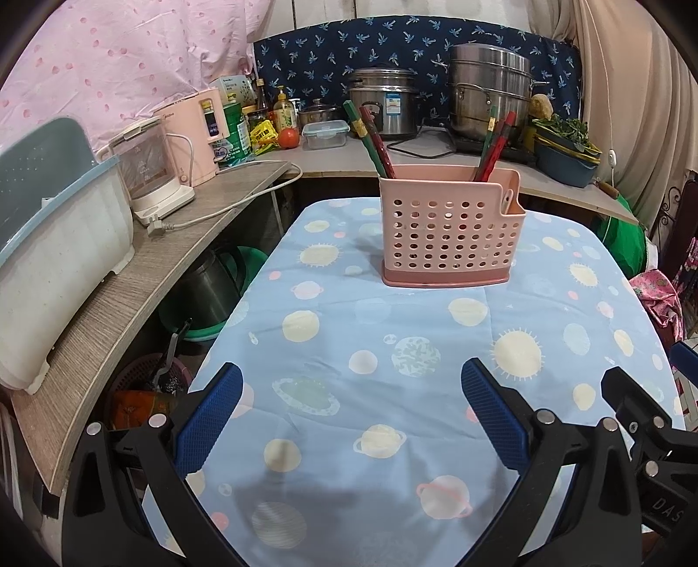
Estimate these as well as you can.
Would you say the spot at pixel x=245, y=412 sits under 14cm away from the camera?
no
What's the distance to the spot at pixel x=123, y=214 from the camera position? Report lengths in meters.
approx. 0.31m
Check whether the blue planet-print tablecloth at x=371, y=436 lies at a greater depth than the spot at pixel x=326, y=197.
no
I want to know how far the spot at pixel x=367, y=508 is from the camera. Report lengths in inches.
approx. 6in
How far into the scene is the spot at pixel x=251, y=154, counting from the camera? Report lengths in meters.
approx. 0.75m
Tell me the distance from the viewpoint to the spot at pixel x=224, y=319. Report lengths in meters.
approx. 0.60m
